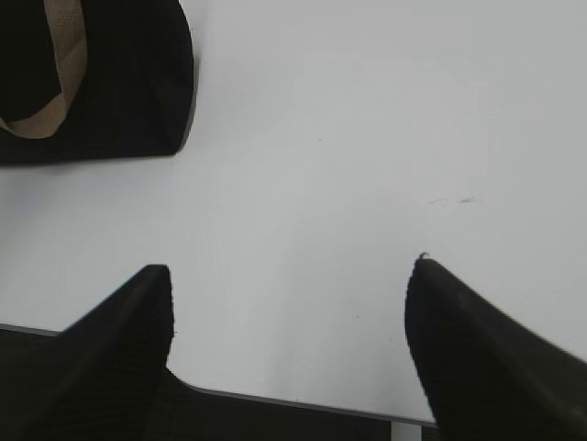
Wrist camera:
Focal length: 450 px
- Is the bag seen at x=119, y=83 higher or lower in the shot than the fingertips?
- higher
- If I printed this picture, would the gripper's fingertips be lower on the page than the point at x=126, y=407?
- no
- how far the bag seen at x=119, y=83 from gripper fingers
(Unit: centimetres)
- 29.6 centimeters
